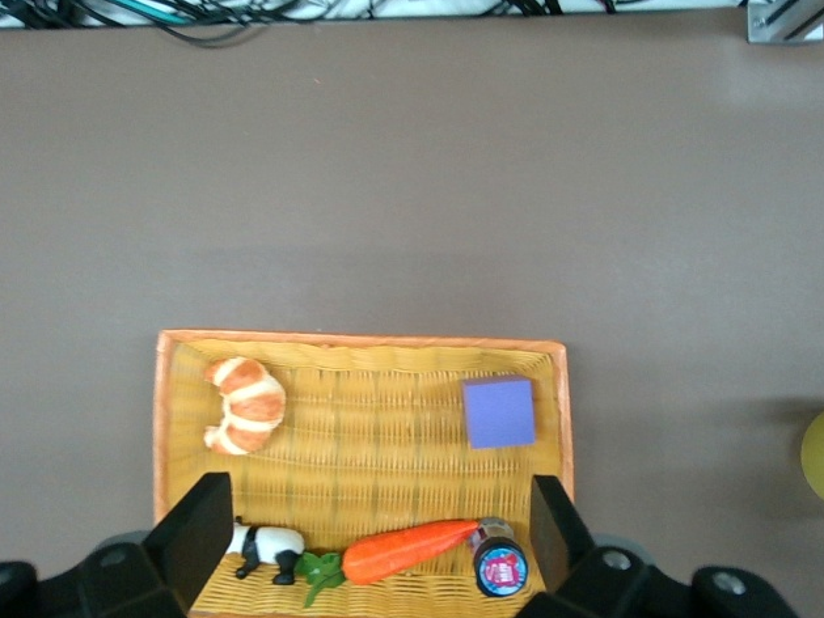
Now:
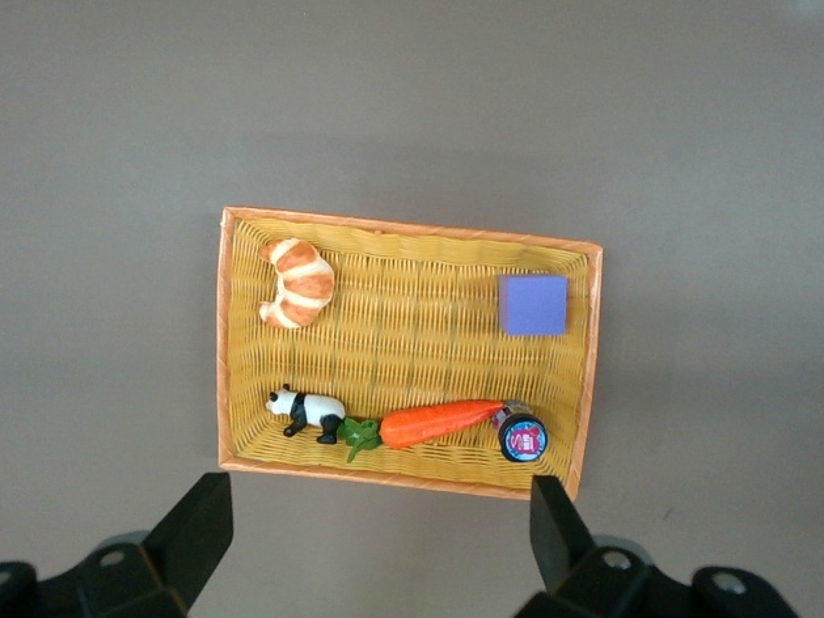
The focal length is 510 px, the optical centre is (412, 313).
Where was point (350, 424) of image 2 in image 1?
[309, 559]
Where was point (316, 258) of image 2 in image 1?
[263, 377]
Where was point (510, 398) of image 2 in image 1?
[486, 515]
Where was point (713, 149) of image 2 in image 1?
[670, 234]
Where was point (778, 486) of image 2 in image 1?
[806, 598]
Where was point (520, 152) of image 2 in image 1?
[473, 250]
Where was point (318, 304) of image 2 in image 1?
[267, 427]
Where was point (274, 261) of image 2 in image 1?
[218, 383]
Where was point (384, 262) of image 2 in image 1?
[338, 374]
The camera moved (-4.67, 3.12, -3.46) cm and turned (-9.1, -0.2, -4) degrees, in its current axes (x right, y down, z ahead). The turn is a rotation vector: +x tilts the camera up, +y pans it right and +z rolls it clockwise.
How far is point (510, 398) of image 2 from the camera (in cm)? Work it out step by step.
Same point in image 1: (486, 515)
Lens distortion: small
With the camera's turn undone = (486, 515) rotated by (9.1, 0.2, 4) degrees = (473, 431)
Disparity in x = 473 − 510 = -37 px
Pixels from centre = 473 − 412 = 61 px
Depth = (focal length × move right − pixels from centre × move ahead) / disparity = (510 × (-4.67) − 61 × (-3.46)) / (-37) = (-2381.7 − (-211.06)) / (-37) = -2170.64 / (-37) = 58.7 cm
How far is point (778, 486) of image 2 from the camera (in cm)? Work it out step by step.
Same point in image 1: (806, 598)
Lens distortion: small
With the camera's turn undone = (806, 598) rotated by (9.1, 0.2, 4) degrees = (763, 524)
Disparity in y = 524 − 486 = 38 px
Pixels from centre = 524 − 313 = 211 px
Depth = (focal length × move down − pixels from centre × move ahead) / disparity = (510 × 3.12 − 211 × (-3.46)) / 38 = (1591.2 − (-730.06)) / 38 = 2321.26 / 38 = 61.1 cm
